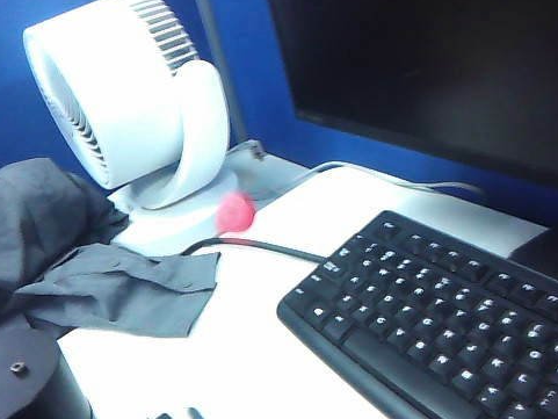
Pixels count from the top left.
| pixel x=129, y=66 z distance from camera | 21.1 in |
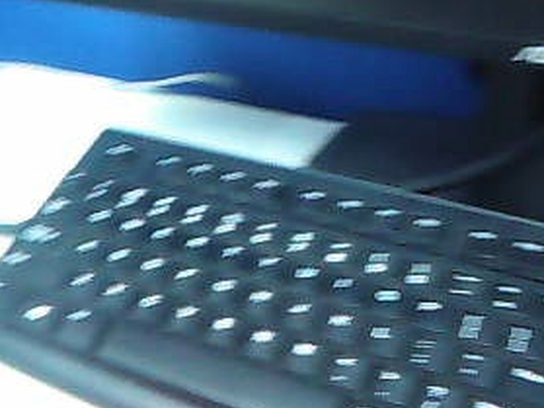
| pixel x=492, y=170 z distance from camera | 16.4 in |
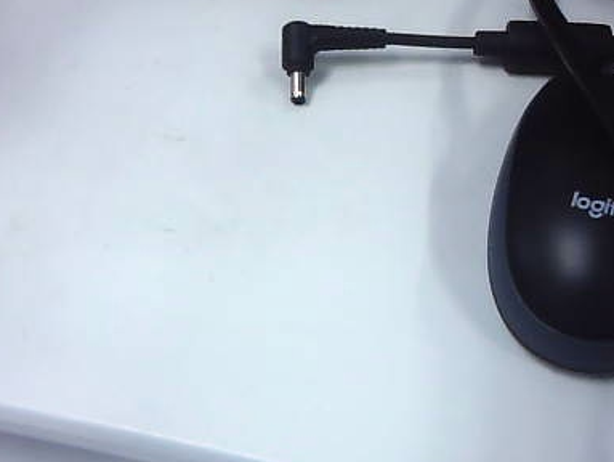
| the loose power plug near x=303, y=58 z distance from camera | 10.3 in |
